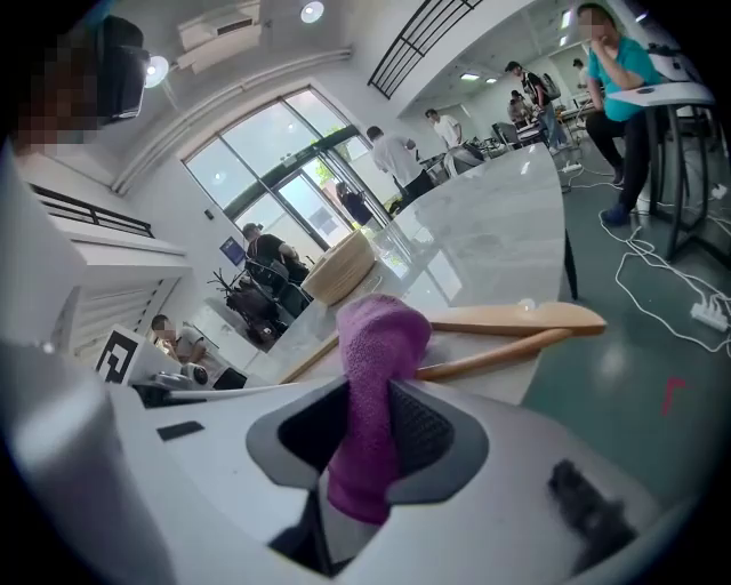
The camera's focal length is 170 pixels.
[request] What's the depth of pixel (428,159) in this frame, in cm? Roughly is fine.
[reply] 340
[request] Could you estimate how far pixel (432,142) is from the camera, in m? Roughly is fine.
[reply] 3.68
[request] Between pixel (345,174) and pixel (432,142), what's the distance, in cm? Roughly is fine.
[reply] 269
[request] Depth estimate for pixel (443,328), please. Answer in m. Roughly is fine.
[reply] 0.15
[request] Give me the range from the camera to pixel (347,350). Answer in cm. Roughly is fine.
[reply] 10
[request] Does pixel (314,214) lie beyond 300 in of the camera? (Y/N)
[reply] N
